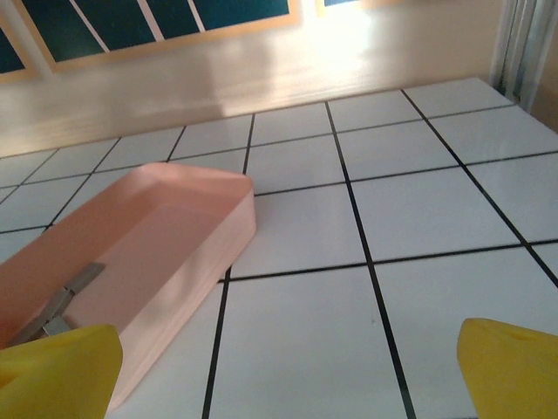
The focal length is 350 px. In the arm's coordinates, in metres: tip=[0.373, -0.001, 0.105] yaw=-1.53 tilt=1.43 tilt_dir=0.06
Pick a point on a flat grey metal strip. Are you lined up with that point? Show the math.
Flat grey metal strip: pixel (65, 297)
Spot straight below the gripper: below the image
Offset right in the image ≈ -0.176 m
Offset up in the image ≈ 0.114 m
Image right, in the arm's axes = (cos(yaw), sin(yaw)) = (cos(-1.53), sin(-1.53)) = (0.041, -0.999)
Image up, in the arm's axes = (-sin(yaw), cos(yaw)) = (0.999, 0.041)
Move = offset right · image right + offset up · image up = -0.176 · (0.041, -0.999) + 0.114 · (0.999, 0.041) = (0.107, 0.180) m
Goal = tip + move = (0.373, -0.001) + (0.107, 0.180) = (0.480, 0.179) m
Distance to move = √(0.107² + 0.180²) = 0.209 m
Lined up (within 0.02 m)? 0.209 ≥ 0.02, so no
